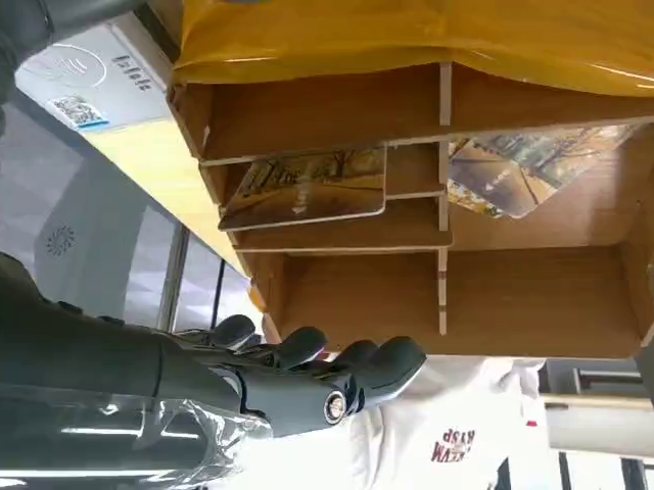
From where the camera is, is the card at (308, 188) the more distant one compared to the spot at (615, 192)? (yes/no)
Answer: no
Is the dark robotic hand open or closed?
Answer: Open
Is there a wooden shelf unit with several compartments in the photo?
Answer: Yes, there is.
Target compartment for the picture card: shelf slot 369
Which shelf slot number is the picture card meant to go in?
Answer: Slot 369
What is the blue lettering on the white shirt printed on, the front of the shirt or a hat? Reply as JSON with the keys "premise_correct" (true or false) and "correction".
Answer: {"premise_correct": false, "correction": "The lettering on the white shirt is dark red, not blue."}
